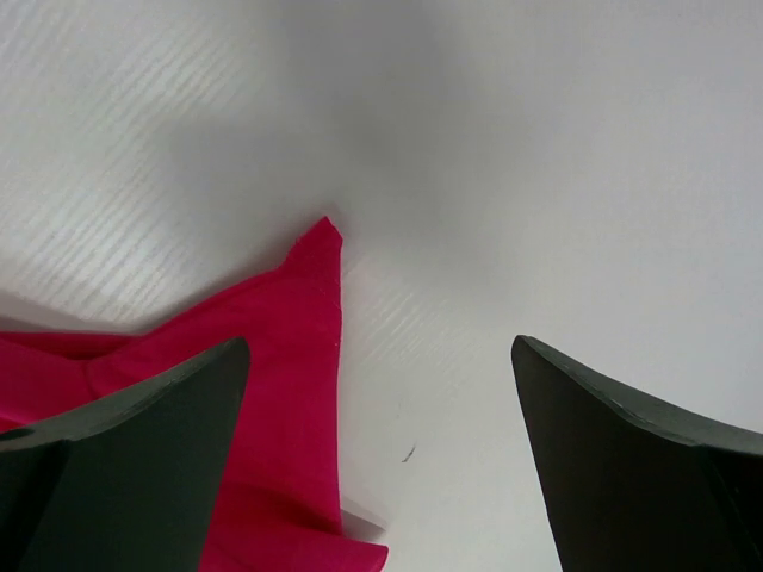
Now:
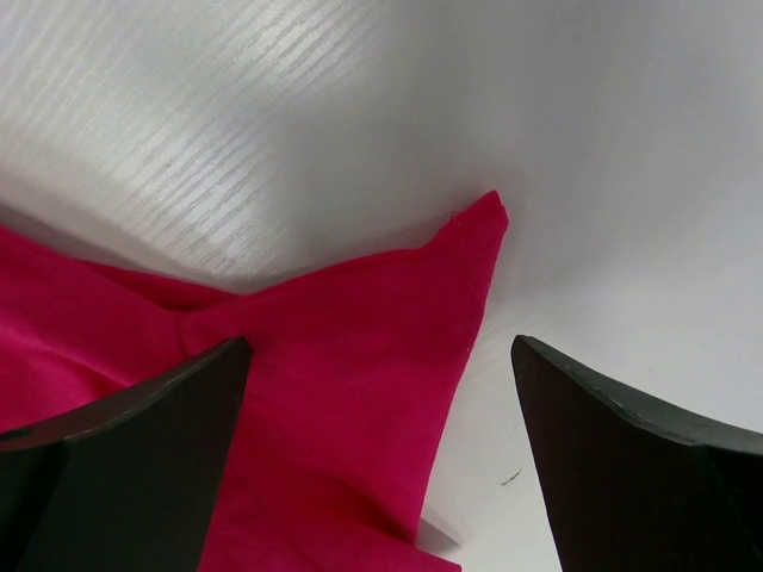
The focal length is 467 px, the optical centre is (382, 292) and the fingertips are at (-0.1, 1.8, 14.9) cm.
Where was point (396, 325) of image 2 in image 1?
[270, 335]
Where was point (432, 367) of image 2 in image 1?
[311, 366]
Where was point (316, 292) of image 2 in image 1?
[200, 319]
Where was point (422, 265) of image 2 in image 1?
[280, 283]
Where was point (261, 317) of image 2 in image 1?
[157, 349]
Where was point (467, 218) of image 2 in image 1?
[308, 240]
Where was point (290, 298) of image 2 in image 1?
[179, 328]
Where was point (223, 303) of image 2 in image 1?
[124, 345]
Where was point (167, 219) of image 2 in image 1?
[59, 282]
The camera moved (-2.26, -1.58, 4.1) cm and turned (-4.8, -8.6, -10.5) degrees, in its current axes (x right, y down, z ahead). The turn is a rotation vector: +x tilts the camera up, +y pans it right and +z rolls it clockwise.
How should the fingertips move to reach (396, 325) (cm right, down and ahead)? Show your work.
Match in image 1: (270, 335)
Lens distortion: small
Corrected for the turn = (270, 335) rotated by (4.8, 8.6, 10.5) degrees = (340, 281)
Shift in x = 340 − 396 = -56 px
Pixels from centre = 340 − 382 = -42 px
Depth = (focal length × move right − pixels from centre × move ahead) / shift = (467 × (-2.26) − (-42) × 4.1) / (-56) = (-1055.42 − (-172.2)) / (-56) = -883.22 / (-56) = 15.8 cm
Right of the camera = (x − centre x) × depth / focal length = (396 − 382) × 15.8 / 467 = 0.5 cm
Down from the camera = (y − centre y) × depth / focal length = (325 − 292) × 15.8 / 467 = 1.1 cm
From the fingertips = (right, down, depth) − fingertips = (0.5, 1.1, 15.8) − (-0.1, 1.8, 14.9) = (0.6, -0.7, 0.9) cm
Would the fingertips close on that exact spot? maybe
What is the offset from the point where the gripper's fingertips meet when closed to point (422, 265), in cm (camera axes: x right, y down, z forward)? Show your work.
Match in image 1: (280, 283)
Lens distortion: small
Corrected for the turn = (280, 283) rotated by (4.8, 8.6, 10.5) degrees = (358, 233)
Shift in x = 358 − 422 = -64 px
Pixels from centre = 358 − 382 = -24 px
Depth = (focal length × move right − pixels from centre × move ahead) / shift = (467 × (-2.26) − (-24) × 4.1) / (-64) = (-1055.42 − (-98.4)) / (-64) = -957.02 / (-64) = 15.0 cm
Right of the camera = (x − centre x) × depth / focal length = (422 − 382) × 15.0 / 467 = 1.3 cm
Down from the camera = (y − centre y) × depth / focal length = (265 − 292) × 15.0 / 467 = -0.9 cm
From the fingertips = (right, down, depth) − fingertips = (1.3, -0.9, 15.0) − (-0.1, 1.8, 14.9) = (1.4, -2.7, 0.1) cm
Would the fingertips close on that exact spot? no
